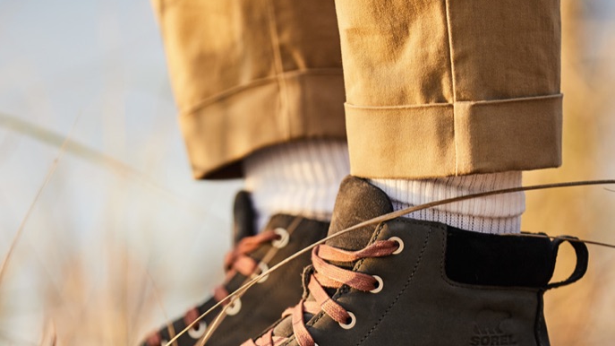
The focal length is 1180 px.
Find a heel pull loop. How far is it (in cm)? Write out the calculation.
Position in the image: (578, 260)
Edges: (567, 284), (576, 237)
Apparent size = √((576 − 567)² + (284 − 237)²) = 48 px
Real size ≈ 2.7 cm
Distance from the camera = focal length × real size ÷ apparent size = 1180 × 2.7 ÷ 48 = 66.4 cm
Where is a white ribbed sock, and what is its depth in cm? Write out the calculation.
Position in the image: (463, 210)
Edges: (371, 181), (524, 206)
Apparent size = √((524 − 371)² + (206 − 181)²) = 155 px
Real size ≈ 8.7 cm
Distance from the camera = focal length × real size ÷ apparent size = 1180 × 8.7 ÷ 155 = 66.2 cm
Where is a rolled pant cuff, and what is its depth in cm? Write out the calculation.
Position in the image: (455, 137)
Edges: (349, 144), (560, 132)
Apparent size = √((560 − 349)² + (144 − 132)²) = 211 px
Real size ≈ 11.4 cm
Distance from the camera = focal length × real size ÷ apparent size = 1180 × 11.4 ÷ 211 = 63.8 cm
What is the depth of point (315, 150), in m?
0.863
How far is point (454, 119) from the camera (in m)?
0.625
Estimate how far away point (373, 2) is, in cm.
63.1
